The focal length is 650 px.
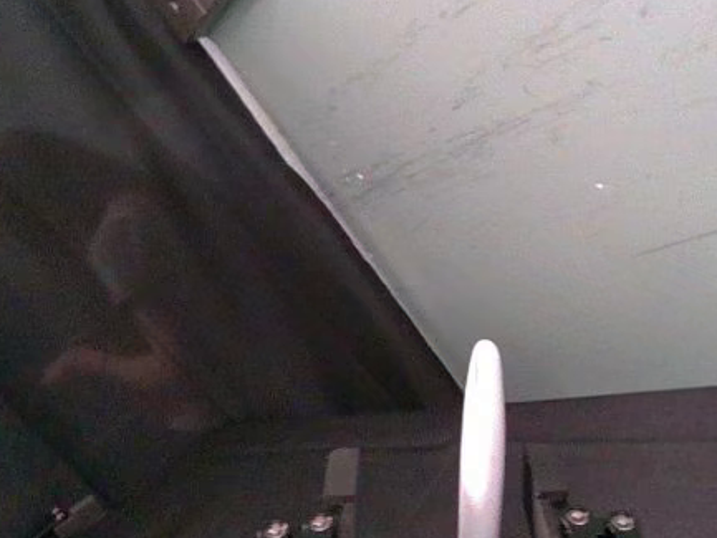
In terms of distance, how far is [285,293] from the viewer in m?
1.00

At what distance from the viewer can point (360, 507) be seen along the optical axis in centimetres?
50.5

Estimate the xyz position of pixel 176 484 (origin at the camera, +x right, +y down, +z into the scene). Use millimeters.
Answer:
(-232, 275, 865)

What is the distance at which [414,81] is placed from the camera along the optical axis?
2.505 feet

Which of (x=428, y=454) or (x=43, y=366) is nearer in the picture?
(x=428, y=454)

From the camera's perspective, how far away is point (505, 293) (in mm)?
875

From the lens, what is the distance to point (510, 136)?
723 mm

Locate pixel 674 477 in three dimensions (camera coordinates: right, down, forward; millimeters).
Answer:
(163, 108, 332)

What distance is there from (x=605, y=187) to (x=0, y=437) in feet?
2.65

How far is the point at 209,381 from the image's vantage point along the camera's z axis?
3.247ft

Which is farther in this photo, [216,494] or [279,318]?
[279,318]

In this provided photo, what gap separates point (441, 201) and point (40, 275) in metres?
0.55

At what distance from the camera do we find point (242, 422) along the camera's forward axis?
92.3 cm

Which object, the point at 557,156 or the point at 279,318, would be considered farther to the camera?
the point at 279,318

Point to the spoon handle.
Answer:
(479, 470)

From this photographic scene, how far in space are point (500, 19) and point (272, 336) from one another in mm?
577

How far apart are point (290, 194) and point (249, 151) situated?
0.285 ft

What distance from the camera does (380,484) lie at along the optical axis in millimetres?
513
